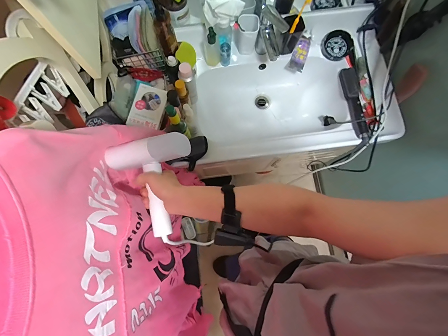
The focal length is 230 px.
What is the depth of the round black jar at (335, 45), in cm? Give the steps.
Edge pixels: (320, 45), (353, 45)
True size: about 12.2 cm
Size in pixels = 353 - 320 = 33 px
Depth = focal length * true size / size in pixels = 230 * 12.2 / 33 = 85.0 cm
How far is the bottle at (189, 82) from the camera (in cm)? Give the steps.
Edge pixels: (180, 63), (196, 102)
True size: about 13.2 cm
Size in pixels = sqrt((196 - 180)^2 + (102 - 63)^2) = 42 px
Depth = focal length * true size / size in pixels = 230 * 13.2 / 42 = 72.3 cm
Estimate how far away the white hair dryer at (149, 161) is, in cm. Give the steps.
Edge pixels: (164, 133), (164, 241)
True size: about 22.4 cm
Size in pixels = 241 - 133 = 108 px
Depth = focal length * true size / size in pixels = 230 * 22.4 / 108 = 47.7 cm
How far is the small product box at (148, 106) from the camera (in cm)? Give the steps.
Edge pixels: (154, 87), (142, 126)
True size: about 11.2 cm
Size in pixels = sqrt((154 - 142)^2 + (126 - 87)^2) = 41 px
Depth = focal length * true size / size in pixels = 230 * 11.2 / 41 = 62.8 cm
